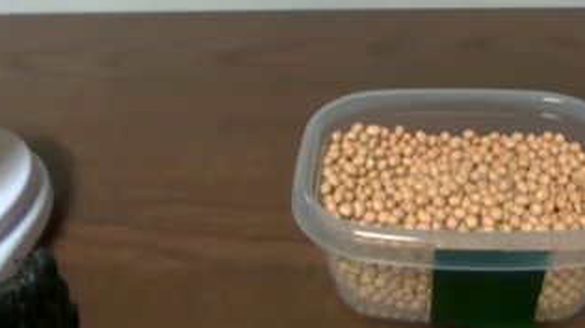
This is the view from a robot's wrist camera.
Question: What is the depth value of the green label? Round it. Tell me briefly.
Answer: 0.27m, roughly.

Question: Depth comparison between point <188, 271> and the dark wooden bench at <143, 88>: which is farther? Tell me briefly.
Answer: Looks like the dark wooden bench at <143, 88>.

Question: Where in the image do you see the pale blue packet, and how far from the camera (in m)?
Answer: I can't see the pale blue packet here.

